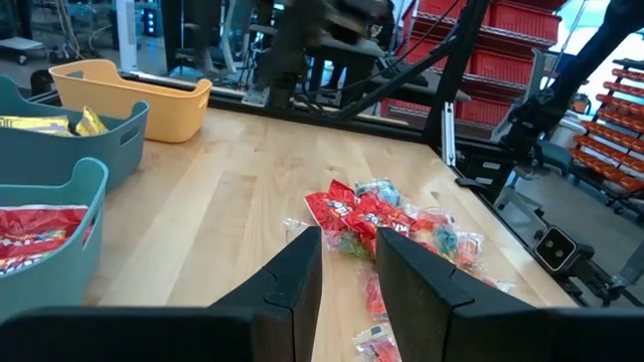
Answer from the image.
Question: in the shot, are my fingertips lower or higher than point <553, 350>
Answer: Higher

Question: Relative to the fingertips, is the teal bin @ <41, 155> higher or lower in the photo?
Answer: Higher

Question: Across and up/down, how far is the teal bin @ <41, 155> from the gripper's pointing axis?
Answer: 274 mm to the left; 21 mm down

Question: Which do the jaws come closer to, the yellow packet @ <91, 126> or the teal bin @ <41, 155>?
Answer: The teal bin

